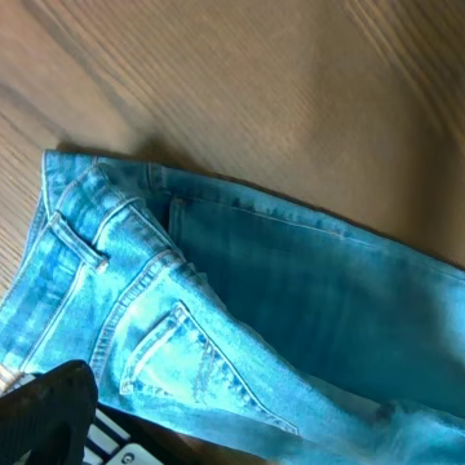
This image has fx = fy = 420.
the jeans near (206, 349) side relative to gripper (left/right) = left
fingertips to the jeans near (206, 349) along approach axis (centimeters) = 15
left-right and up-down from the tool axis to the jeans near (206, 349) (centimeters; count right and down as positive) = [-6, 13]
